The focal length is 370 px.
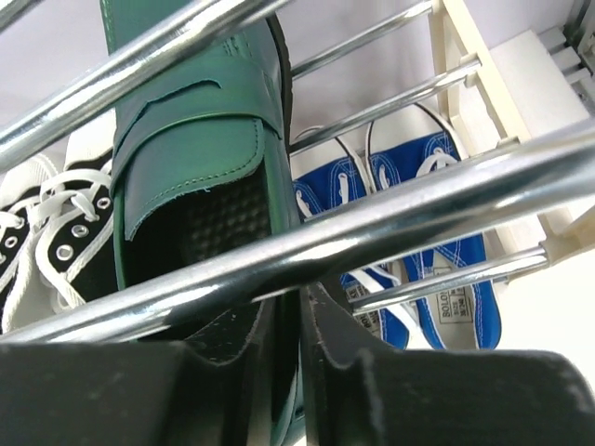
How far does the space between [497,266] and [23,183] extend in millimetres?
342

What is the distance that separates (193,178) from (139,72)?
1.48 inches

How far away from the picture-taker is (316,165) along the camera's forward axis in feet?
1.25

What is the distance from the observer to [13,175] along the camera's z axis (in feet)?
0.96

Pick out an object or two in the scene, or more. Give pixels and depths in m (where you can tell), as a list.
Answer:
- green dress shoe [191,139]: 0.134 m
- shelf [390,218]

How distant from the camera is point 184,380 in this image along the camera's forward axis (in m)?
0.04

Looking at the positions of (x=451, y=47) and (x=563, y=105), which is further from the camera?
(x=563, y=105)

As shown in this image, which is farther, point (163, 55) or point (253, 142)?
point (253, 142)

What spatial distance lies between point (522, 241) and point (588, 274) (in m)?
0.06

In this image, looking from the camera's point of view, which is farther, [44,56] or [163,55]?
[44,56]

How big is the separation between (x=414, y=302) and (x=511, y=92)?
24.2 centimetres

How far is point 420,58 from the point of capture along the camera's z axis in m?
0.34

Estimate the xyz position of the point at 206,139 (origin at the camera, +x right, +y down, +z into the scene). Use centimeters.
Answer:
(-3.3, -3.2, 13.4)

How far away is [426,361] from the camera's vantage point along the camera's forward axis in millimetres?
33

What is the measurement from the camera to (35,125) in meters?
0.12

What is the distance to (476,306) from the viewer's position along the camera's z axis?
288mm

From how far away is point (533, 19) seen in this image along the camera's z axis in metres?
0.36

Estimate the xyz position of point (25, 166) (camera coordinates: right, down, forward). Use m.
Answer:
(-0.222, -0.048, 0.294)
